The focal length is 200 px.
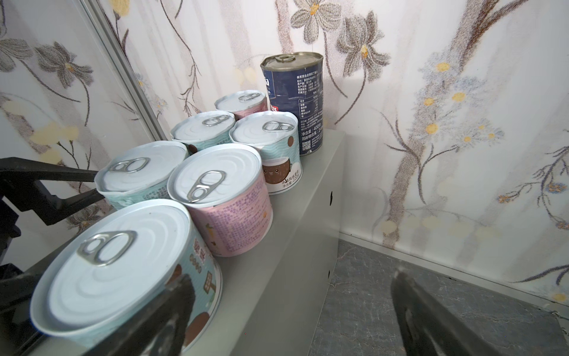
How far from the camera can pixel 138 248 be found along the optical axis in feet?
0.383

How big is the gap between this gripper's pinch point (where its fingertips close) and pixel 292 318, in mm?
180

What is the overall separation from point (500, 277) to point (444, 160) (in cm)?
31.9

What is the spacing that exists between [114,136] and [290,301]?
0.743 meters

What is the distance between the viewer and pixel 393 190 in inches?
18.69

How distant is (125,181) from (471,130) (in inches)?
19.36

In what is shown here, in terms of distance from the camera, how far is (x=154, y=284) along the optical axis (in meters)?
0.098

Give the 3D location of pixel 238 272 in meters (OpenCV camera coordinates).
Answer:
(-0.043, 0.076, 0.161)

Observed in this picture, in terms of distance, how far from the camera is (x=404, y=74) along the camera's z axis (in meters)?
0.348

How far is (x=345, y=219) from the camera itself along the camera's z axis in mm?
588

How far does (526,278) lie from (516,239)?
110mm

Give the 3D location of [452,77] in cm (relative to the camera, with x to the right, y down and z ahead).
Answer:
(25.7, -14.0, 32.2)

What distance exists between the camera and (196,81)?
55.2 cm

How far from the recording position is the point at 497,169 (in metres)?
0.363

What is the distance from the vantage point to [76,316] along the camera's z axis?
9.2 centimetres

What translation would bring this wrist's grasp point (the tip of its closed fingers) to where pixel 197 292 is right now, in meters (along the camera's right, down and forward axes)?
(-0.055, 0.017, 0.025)

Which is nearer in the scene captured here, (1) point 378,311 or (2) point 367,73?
(2) point 367,73

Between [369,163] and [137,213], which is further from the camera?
[369,163]

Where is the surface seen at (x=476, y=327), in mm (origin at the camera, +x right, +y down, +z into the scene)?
(365, 291, 397)

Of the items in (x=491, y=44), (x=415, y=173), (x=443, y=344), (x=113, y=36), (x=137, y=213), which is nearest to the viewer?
(x=443, y=344)

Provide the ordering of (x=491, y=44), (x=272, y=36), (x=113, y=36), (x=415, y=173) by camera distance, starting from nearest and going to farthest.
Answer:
(x=491, y=44), (x=272, y=36), (x=415, y=173), (x=113, y=36)

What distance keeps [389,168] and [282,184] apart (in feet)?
1.063

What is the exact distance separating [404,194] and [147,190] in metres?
0.488

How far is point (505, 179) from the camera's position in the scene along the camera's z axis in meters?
0.366

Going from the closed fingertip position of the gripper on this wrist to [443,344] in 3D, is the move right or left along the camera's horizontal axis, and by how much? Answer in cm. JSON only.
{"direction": "right", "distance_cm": 4.7}

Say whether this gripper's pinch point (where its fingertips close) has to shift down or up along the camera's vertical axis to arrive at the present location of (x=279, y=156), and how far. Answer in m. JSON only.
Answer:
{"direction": "up", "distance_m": 0.064}
